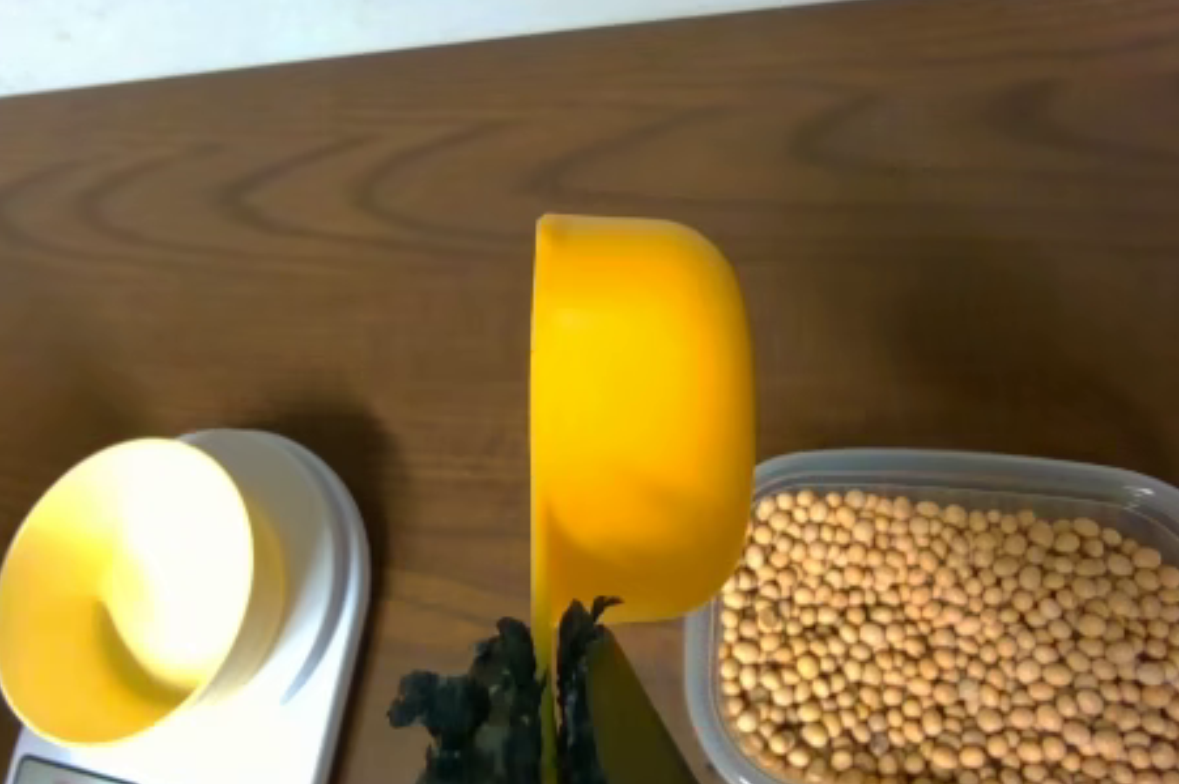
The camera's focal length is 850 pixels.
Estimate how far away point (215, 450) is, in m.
0.391
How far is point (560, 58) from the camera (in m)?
0.482
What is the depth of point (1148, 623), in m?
0.260
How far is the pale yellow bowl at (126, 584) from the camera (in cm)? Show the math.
True size ≈ 10.6 cm
Edges: (56, 484), (187, 703)
Size in pixels = √((187 − 56)² + (703 − 484)²) = 255 px
Distance from the camera = focal length × true size ÷ size in pixels = 850 × 10.6 ÷ 255 = 35.3 cm
